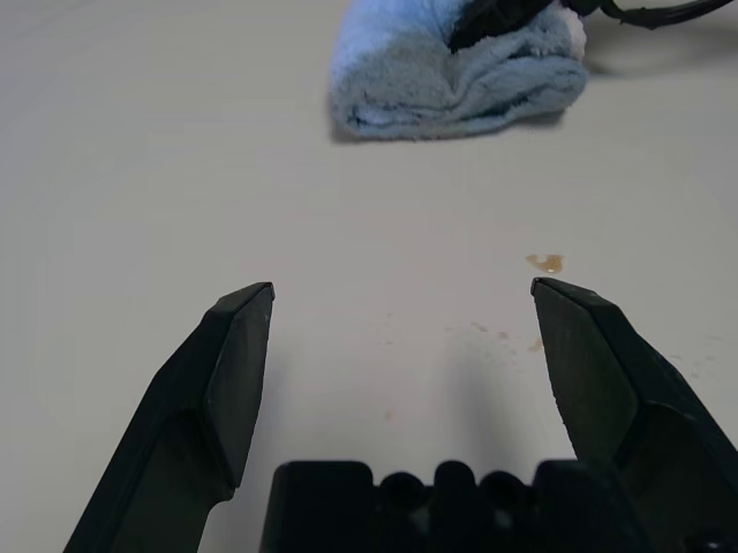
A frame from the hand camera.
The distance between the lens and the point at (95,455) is 6 in.
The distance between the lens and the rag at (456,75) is 10 in.
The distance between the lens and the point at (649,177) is 9 in.
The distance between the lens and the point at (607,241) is 8 in.
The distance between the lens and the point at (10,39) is 15 in.
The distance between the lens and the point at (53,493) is 6 in.
